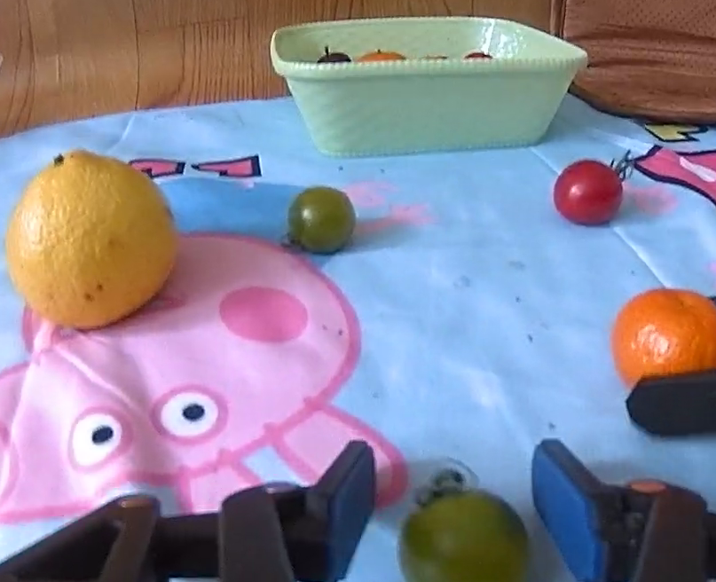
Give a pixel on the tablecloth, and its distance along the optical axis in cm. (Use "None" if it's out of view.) (475,297), 23 cm
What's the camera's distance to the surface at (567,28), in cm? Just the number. 49
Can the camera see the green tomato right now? Yes
